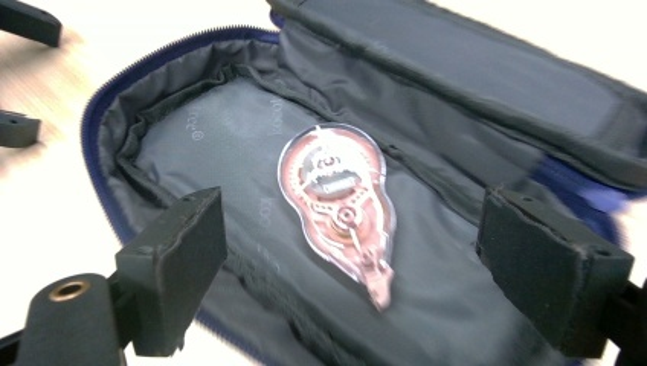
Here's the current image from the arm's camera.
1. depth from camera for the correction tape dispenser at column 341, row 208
Roughly 16.6 centimeters
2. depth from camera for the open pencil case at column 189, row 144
Roughly 18.3 centimeters
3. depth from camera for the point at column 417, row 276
Roughly 15.3 centimeters
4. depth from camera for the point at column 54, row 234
Roughly 17.7 centimeters
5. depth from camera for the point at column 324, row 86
Roughly 19.2 centimeters
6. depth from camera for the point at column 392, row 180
Roughly 17.3 centimeters
